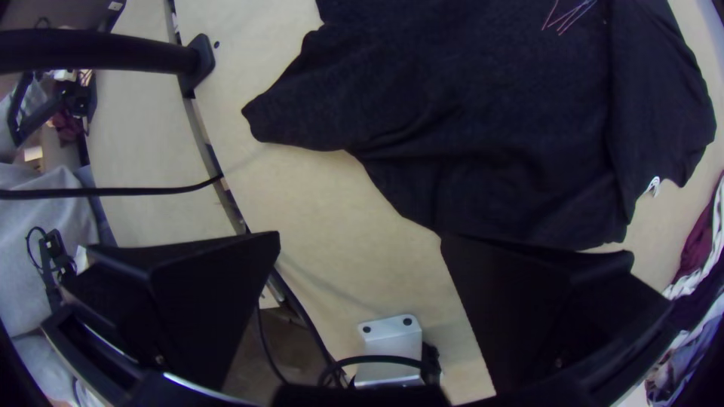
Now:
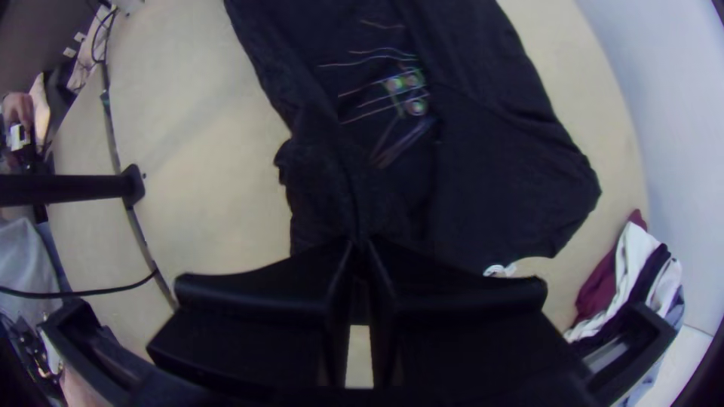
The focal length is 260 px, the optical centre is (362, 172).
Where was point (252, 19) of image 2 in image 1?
out of view
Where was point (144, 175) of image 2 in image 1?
[216, 45]
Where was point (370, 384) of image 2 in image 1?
hidden
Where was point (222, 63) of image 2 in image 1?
out of view
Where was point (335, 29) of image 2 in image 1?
out of view
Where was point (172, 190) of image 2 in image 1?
[259, 51]
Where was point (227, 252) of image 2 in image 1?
hidden
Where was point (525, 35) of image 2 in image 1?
out of view
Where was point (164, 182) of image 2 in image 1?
[246, 44]
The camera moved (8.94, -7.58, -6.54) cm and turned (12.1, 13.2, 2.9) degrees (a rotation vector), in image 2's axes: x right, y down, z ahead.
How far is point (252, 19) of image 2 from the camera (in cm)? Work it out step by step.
Match in image 1: out of view, so can't triangulate
Depth by eye: about 21.5 cm
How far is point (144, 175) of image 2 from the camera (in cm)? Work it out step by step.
Match in image 1: (216, 45)
Lens distortion: too large to triangulate
Depth by eye: about 23.9 cm
